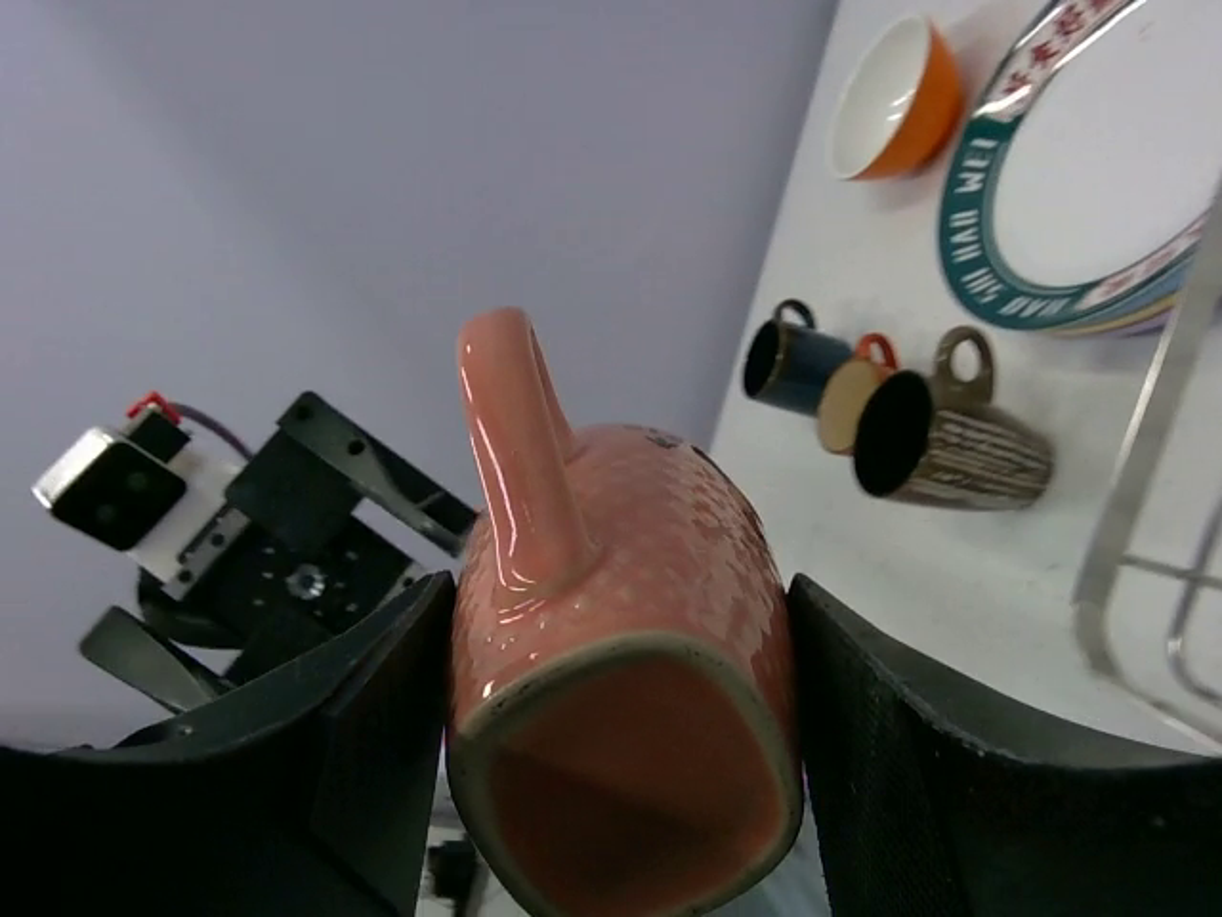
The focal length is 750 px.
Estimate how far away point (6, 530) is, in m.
0.72
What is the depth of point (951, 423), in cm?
35.2
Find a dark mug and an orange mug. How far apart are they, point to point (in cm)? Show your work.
Dark mug: pixel (936, 444), depth ≈ 34.9 cm
Orange mug: pixel (850, 386), depth ≈ 48.7 cm
Offset across the image ≈ 4.2 cm
Depth offset = 48.7 - 34.9 = 13.8 cm
Total distance = √(offset across the image² + depth offset²) = √(4.2² + 13.8²) = 14.4 cm
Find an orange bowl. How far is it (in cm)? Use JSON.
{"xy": [884, 86], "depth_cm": 57.2}
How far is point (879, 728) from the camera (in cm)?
8.0
